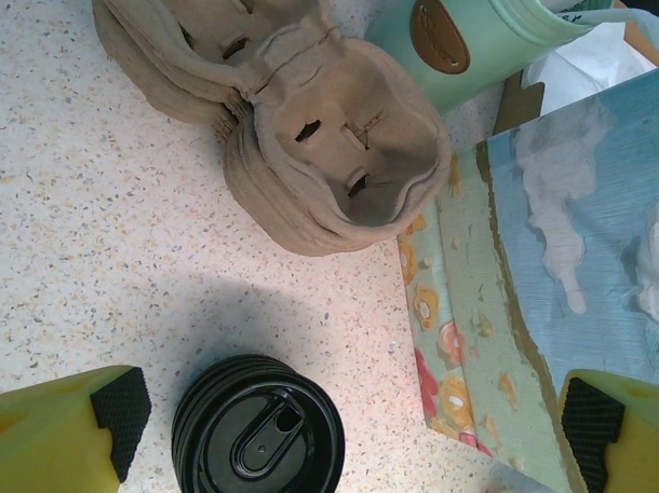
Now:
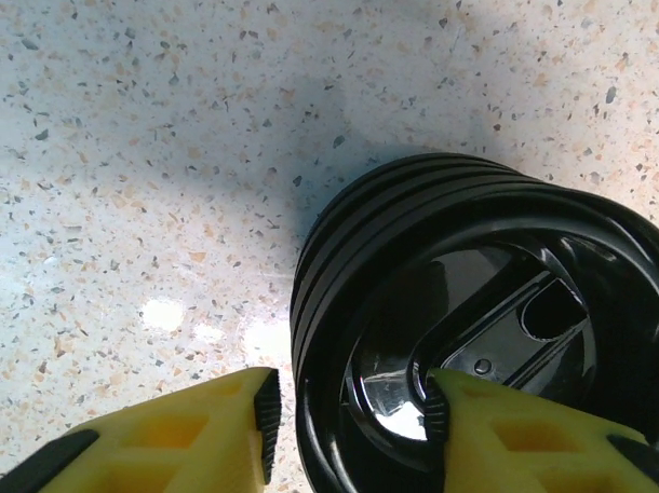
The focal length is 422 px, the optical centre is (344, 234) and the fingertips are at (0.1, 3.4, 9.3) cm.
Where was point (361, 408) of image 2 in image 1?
[207, 476]
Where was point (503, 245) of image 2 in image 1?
[266, 392]
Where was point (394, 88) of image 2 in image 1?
[225, 323]
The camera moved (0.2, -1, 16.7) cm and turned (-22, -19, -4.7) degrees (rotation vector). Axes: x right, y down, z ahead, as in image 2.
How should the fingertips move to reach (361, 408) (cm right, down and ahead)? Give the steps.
In image 1: (207, 476)
Lens distortion: small
Without the rotation = (207, 476) rotated by (22, 19, 4.7) degrees = (350, 280)
Disparity in y = 280 - 408 = -128 px
Pixels from centre = 280 - 234 = 46 px
Depth = (focal length * move down - pixels from centre * move ahead) / disparity = (422 * (-1) - 46 * 16.7) / (-128) = (-422 - 768.2) / (-128) = -1190.2 / (-128) = 9.3 cm
Right of the camera = (x - centre x) * depth / focal length = (361 - 344) * 9.3 / 422 = 0.4 cm
Down from the camera = (y - centre y) * depth / focal length = (408 - 234) * 9.3 / 422 = 3.8 cm
Offset = (right, down, depth) - fingertips = (0.4, 3.8, 9.3) - (0.1, 3.4, 9.3) = (0.3, 0.4, 0.0) cm
Between the fingers? yes
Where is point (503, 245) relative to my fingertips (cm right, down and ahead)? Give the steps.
In image 1: (266, 392)
Lens distortion: small
Without the rotation = (266, 392) rotated by (22, 19, 4.7) degrees = (404, 221)
Disparity in x = 404 - 503 = -99 px
Pixels from centre = 404 - 344 = 60 px
Depth = (focal length * move right - pixels from centre * move ahead) / disparity = (422 * 0.2 - 60 * 16.7) / (-99) = (84.4 - 1002) / (-99) = -917.6 / (-99) = 9.3 cm
Right of the camera = (x - centre x) * depth / focal length = (503 - 344) * 9.3 / 422 = 3.5 cm
Down from the camera = (y - centre y) * depth / focal length = (245 - 234) * 9.3 / 422 = 0.2 cm
Offset = (right, down, depth) - fingertips = (3.5, 0.2, 9.3) - (0.1, 3.4, 9.3) = (3.4, -3.2, 0.0) cm
Between the fingers? no
